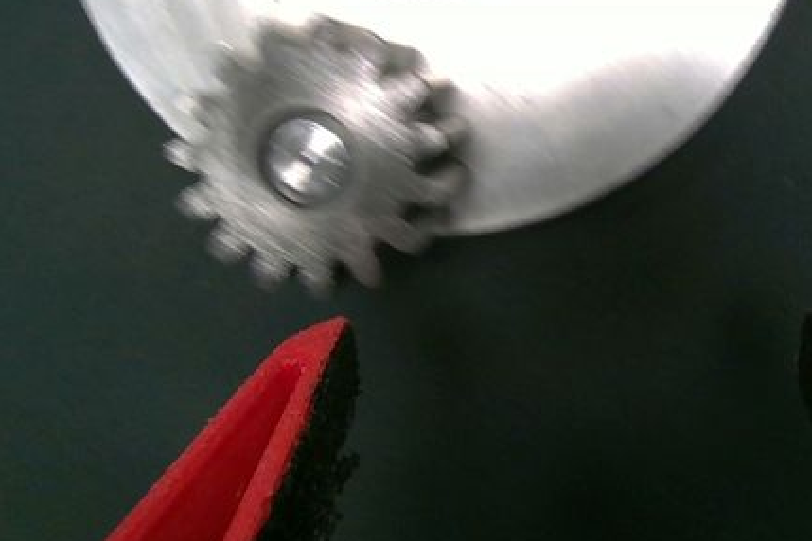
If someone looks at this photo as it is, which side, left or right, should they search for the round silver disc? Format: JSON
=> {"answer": "right"}
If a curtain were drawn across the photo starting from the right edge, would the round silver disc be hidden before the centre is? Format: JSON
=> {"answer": "yes"}
